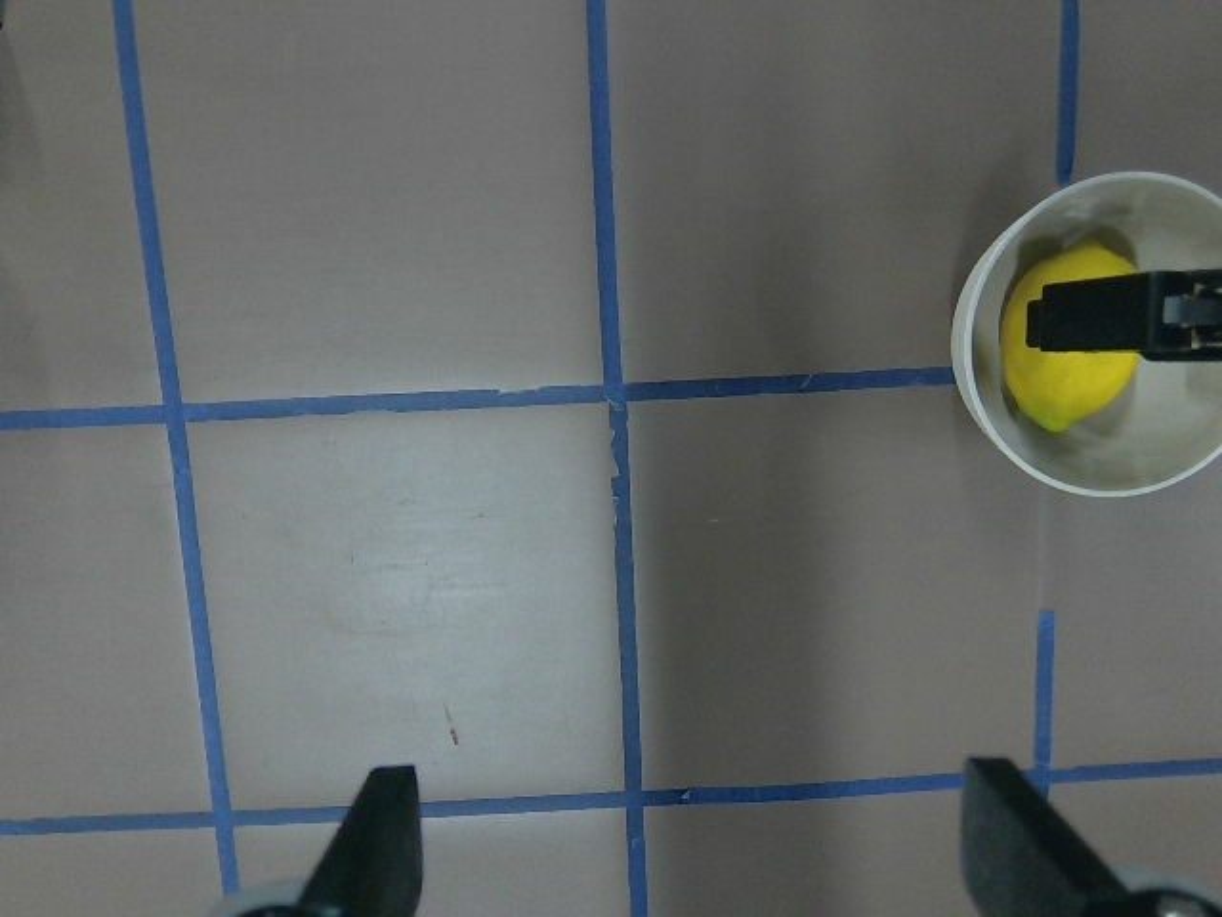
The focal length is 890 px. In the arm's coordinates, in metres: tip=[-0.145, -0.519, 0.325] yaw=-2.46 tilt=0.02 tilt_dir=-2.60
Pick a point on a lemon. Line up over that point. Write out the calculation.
Lemon: at (1058, 390)
Spot straight below the gripper: (629, 497)
Offset right in the image ≈ 0.207 m
Offset up in the image ≈ 0.056 m
Image right, in the arm's axes = (cos(yaw), sin(yaw)) = (cos(-2.46), sin(-2.46)) = (-0.777, -0.630)
Image up, in the arm's axes = (-sin(yaw), cos(yaw)) = (0.630, -0.777)
Move = offset right × image right + offset up × image up = 0.207 × (-0.777, -0.630) + 0.056 × (0.630, -0.777) = (-0.126, -0.174) m
Goal = tip + move = (-0.145, -0.519) + (-0.126, -0.174) = (-0.271, -0.693) m
Length of the move = √((-0.126)² + (-0.174)²) = 0.215 m
Lined up before the move (within 0.02 m)? 0.215 ≥ 0.02, so no
